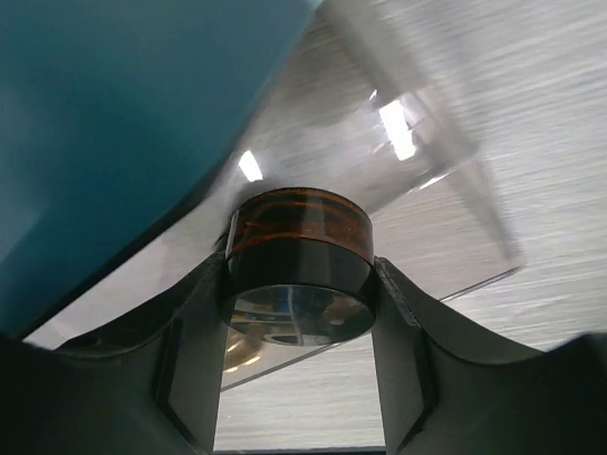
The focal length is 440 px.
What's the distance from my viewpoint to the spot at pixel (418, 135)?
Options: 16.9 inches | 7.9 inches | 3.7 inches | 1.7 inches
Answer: 7.9 inches
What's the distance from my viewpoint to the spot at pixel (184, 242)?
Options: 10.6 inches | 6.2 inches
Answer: 10.6 inches
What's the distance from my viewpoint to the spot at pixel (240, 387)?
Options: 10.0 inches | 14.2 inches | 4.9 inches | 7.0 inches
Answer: 14.2 inches
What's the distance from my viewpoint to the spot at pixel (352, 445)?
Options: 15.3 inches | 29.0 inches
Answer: 15.3 inches
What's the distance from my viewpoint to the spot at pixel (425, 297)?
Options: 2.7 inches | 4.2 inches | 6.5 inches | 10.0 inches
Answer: 4.2 inches
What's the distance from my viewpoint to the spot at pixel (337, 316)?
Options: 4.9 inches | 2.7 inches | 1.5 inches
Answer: 4.9 inches
